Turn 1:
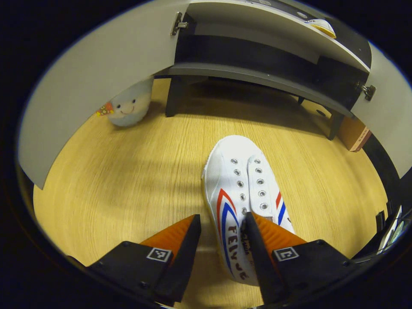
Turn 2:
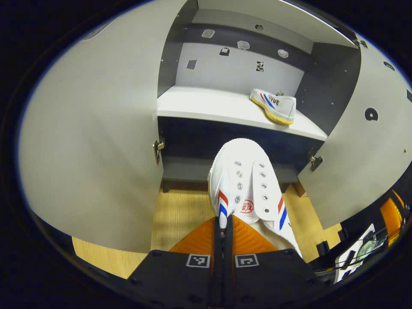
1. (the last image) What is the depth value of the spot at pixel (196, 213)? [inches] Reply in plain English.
Estimated at 15.3 inches.
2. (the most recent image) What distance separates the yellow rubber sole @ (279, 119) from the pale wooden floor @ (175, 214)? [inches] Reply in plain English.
I get 16.0 inches.
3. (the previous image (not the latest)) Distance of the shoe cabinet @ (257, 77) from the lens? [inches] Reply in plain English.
It's about 8.3 inches away.
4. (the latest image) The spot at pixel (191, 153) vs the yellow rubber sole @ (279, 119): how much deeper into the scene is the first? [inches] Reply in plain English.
6.7 inches, approximately.
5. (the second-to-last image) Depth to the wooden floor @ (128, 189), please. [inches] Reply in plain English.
Estimated at 7.4 inches.
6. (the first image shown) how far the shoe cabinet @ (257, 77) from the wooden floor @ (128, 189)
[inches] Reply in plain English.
Somewhere around 12.5 inches.
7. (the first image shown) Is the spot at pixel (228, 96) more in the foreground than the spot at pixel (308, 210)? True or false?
false
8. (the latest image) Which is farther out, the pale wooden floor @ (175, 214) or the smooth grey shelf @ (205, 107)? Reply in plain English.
The pale wooden floor, by depth.
